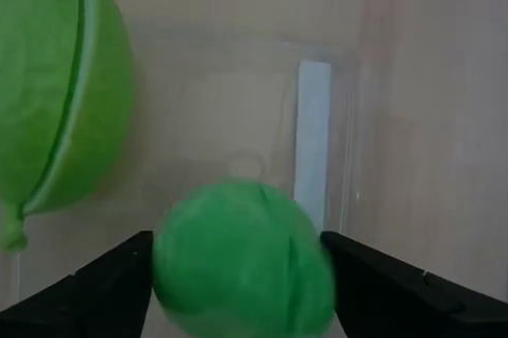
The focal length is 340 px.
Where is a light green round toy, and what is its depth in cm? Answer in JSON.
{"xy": [245, 285], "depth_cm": 7.1}
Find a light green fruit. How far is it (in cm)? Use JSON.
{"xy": [32, 83], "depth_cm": 7.9}
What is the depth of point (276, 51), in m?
0.128
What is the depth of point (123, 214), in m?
0.123
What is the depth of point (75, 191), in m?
0.101
